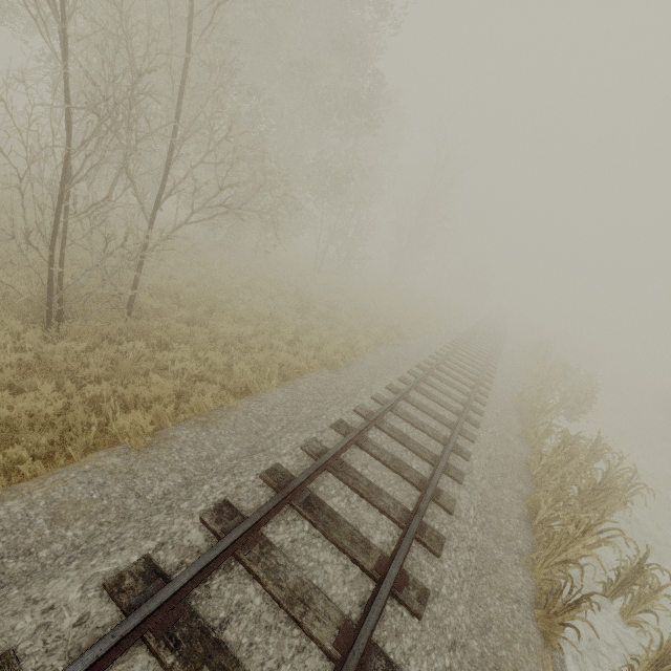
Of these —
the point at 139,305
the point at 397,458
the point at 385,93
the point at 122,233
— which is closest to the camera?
the point at 397,458

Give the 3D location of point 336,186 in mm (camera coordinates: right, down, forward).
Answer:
(29, -8155, 18312)

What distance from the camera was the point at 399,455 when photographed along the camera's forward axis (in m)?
6.39

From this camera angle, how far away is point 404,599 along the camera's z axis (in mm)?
3781

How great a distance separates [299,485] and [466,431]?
210 inches

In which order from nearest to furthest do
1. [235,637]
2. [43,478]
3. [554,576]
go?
[235,637] < [43,478] < [554,576]

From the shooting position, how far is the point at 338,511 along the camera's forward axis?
462 cm

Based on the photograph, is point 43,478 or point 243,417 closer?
point 43,478

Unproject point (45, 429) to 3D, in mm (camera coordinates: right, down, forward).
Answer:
(-3936, 1274, 4555)

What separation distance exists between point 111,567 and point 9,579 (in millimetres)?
748

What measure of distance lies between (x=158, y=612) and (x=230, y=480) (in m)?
1.65

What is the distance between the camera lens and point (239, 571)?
11.3ft

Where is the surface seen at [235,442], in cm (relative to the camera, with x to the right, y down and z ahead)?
(-157, 168, 525)

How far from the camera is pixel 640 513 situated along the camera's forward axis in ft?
33.5

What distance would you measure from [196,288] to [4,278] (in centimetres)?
463

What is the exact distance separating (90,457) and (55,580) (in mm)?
1719

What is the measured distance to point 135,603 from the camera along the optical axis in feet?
9.29

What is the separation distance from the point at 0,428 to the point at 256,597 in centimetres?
390

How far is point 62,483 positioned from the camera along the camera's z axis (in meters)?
3.73

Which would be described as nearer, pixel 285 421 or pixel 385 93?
pixel 285 421

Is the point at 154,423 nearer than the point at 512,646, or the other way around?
the point at 512,646

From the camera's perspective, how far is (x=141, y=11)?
11.8m

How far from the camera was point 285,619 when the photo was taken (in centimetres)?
321
